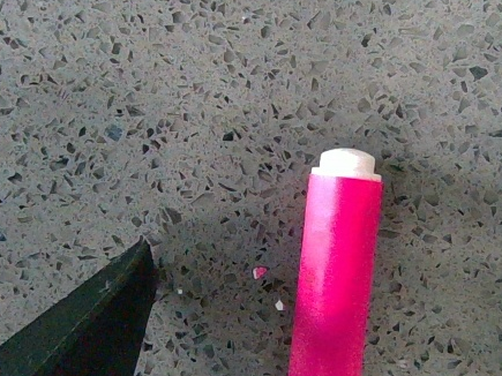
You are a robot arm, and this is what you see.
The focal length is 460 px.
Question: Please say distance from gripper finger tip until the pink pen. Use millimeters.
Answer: 13 millimetres.

